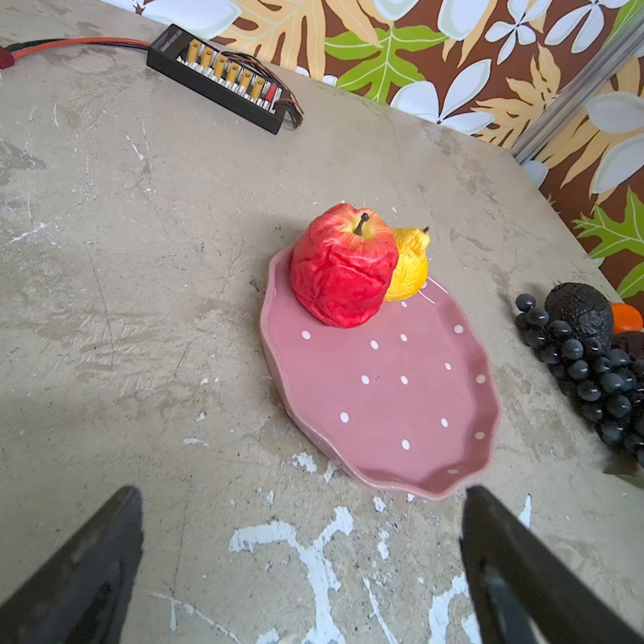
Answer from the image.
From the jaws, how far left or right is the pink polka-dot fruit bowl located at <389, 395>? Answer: right by 6.0 cm
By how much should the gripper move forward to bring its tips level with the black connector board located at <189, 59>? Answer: 38.6 cm
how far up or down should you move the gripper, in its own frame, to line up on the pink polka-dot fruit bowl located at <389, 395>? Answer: down by 9.9 cm
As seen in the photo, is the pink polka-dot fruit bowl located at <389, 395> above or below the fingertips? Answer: above
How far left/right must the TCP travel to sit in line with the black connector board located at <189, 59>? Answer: left by 11.2 cm
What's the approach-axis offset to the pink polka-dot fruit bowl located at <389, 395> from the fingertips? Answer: 15.1 cm
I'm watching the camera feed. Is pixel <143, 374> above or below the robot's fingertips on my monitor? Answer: above
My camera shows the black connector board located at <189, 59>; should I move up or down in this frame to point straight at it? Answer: up
